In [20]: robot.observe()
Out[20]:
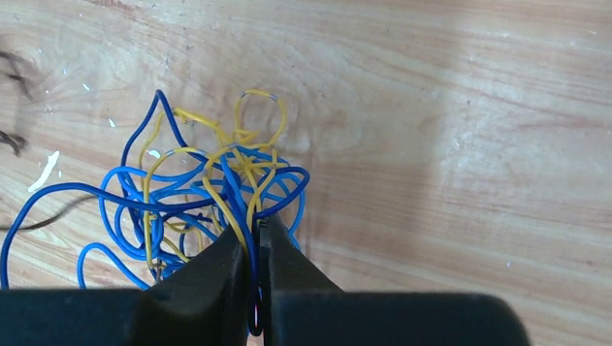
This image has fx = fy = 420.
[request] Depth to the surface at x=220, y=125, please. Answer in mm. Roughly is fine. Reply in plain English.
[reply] The camera sees the surface at x=220, y=125 at a depth of 175 millimetres.
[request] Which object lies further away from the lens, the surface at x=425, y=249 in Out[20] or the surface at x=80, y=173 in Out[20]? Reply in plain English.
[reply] Of the surface at x=425, y=249 in Out[20] and the surface at x=80, y=173 in Out[20], the more distant from the viewpoint is the surface at x=80, y=173 in Out[20].
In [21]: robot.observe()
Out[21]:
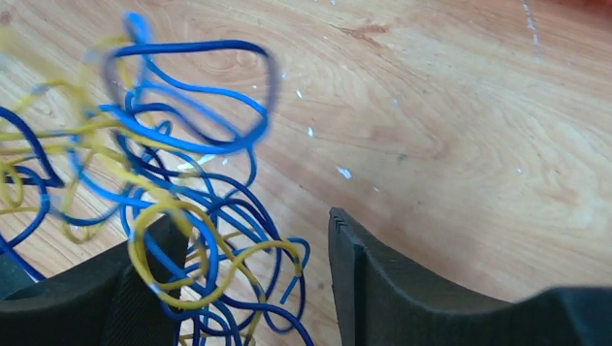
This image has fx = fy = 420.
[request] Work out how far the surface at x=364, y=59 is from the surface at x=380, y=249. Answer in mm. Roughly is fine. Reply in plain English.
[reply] distance from the surface at x=364, y=59 to the surface at x=380, y=249 is roughly 120 millimetres
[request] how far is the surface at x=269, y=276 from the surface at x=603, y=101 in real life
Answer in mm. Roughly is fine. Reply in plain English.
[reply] The distance of the surface at x=603, y=101 from the surface at x=269, y=276 is about 154 millimetres.
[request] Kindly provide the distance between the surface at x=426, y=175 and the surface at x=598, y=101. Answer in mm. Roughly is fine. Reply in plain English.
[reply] The straight-line distance between the surface at x=426, y=175 and the surface at x=598, y=101 is 72 millimetres.
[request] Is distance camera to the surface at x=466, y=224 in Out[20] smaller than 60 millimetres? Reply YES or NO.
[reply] NO
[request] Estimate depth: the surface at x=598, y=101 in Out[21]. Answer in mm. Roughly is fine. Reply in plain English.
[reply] The scene depth at the surface at x=598, y=101 in Out[21] is 171 millimetres.
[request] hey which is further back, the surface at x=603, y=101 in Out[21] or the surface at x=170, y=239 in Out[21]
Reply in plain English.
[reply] Between the surface at x=603, y=101 in Out[21] and the surface at x=170, y=239 in Out[21], the object deeper in the scene is the surface at x=603, y=101 in Out[21].
